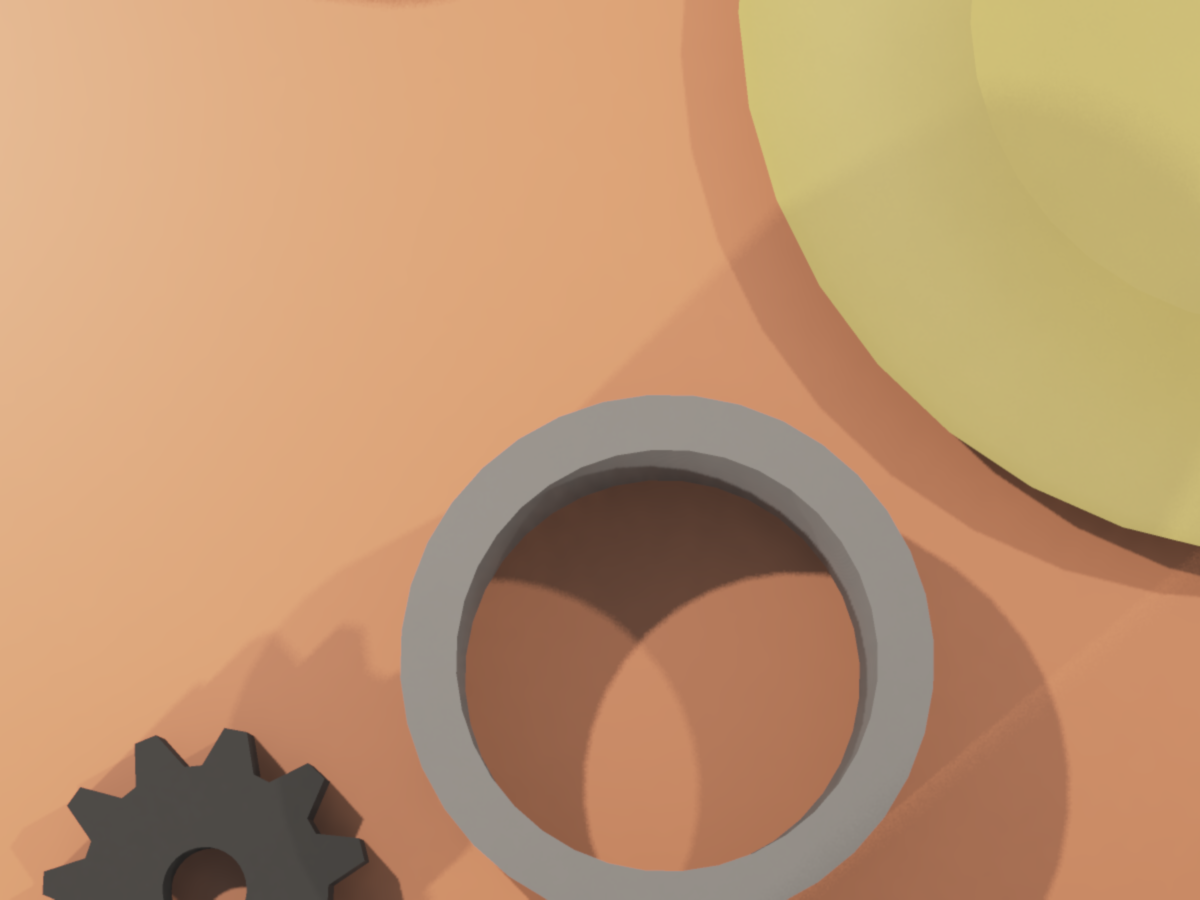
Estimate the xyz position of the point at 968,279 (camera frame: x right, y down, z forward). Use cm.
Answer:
(7.1, -3.3, 73.0)

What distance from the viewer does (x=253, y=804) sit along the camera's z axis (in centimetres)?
71.3

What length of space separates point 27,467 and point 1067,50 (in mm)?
218

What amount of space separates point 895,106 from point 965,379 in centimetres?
5.6

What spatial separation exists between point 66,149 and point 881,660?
192 millimetres

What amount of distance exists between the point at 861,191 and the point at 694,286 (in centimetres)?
3.8

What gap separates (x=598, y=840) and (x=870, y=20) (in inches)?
6.56

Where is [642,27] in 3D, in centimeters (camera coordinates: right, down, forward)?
(0.8, -8.3, 74.7)

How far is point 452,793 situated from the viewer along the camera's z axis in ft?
2.234

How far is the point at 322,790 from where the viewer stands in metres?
0.720

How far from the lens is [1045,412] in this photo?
2.375ft

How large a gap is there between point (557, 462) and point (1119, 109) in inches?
5.48

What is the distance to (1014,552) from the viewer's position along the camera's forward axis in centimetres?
73.5

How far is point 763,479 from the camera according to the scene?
69.6cm

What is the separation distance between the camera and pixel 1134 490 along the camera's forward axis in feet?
2.364

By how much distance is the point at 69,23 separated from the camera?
74.7cm

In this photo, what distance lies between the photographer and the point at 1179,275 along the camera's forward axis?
73.7cm

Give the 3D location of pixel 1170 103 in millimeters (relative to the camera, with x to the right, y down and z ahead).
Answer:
(111, -68, 741)
